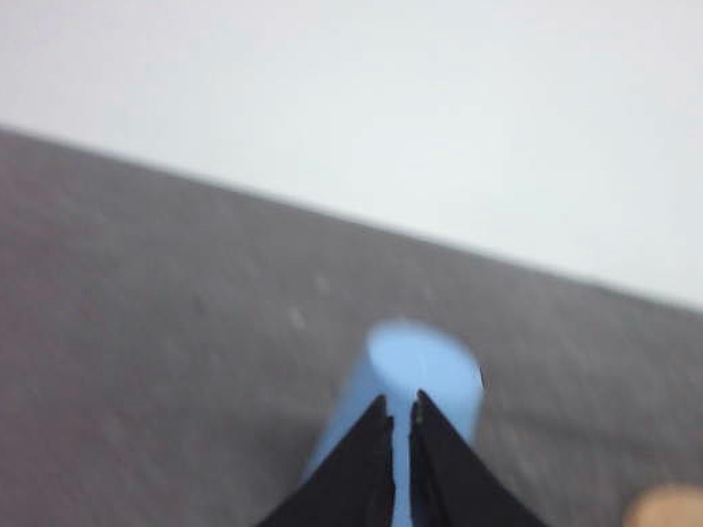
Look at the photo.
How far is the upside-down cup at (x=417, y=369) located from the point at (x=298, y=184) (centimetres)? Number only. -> 49.7
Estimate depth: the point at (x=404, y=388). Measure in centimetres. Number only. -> 26.7
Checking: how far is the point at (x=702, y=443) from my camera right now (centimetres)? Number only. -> 50.1
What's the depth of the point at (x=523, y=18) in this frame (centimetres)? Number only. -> 66.3
